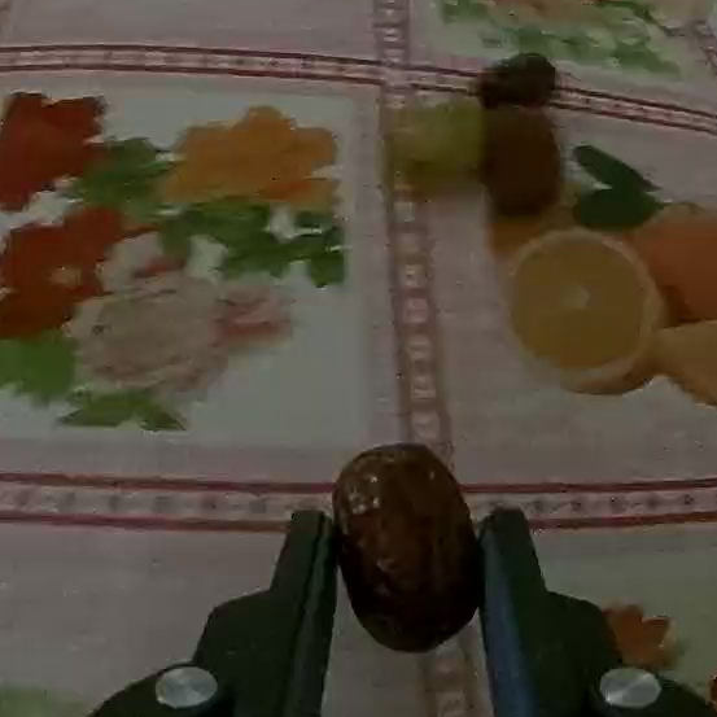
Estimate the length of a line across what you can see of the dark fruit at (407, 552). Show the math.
Actual size ~ 3.0 cm
Opposite edges: (378, 447), (434, 646)
Apparent size = sqrt((434 - 378)**2 + (646 - 447)**2) = 207 px
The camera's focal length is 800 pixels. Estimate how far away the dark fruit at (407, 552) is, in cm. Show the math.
Distance = focal length * actual size / apparent size = 800 * 3.0 / 207 = 11.6 cm
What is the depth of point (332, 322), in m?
0.17
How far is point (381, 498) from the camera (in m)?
0.11
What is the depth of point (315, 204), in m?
0.19
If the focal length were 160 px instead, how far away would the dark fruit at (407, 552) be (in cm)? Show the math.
Distance = focal length * actual size / apparent size = 160 * 3.0 / 207 = 2.3 cm
